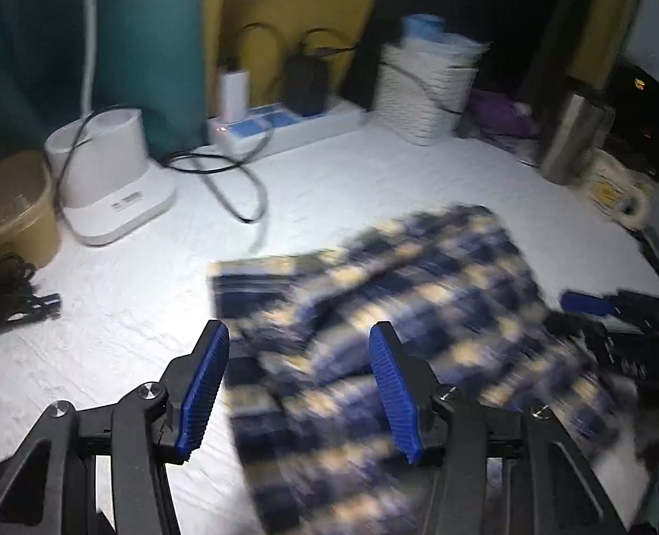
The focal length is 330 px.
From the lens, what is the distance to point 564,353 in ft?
0.688

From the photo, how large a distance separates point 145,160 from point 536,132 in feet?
2.033

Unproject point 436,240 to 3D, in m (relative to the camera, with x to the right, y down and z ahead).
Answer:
(0.076, -0.018, 0.221)

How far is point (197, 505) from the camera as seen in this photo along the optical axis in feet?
0.404

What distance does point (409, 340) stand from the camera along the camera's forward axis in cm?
16.5

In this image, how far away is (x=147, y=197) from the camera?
0.240 m

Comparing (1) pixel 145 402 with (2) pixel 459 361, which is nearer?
(1) pixel 145 402

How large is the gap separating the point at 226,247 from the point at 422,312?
149 millimetres

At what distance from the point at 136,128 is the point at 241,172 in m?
0.111

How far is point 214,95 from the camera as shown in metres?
0.286

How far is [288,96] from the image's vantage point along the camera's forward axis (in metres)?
0.332

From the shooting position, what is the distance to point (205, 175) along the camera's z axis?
0.946 feet

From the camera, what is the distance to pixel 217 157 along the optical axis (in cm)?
30.4

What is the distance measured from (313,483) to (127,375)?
12.1 centimetres

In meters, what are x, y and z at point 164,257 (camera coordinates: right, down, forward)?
(-0.120, -0.006, 0.217)

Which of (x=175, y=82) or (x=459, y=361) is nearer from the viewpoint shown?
(x=459, y=361)

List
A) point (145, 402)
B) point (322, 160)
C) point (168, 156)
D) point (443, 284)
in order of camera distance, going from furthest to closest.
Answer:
point (322, 160) → point (168, 156) → point (443, 284) → point (145, 402)
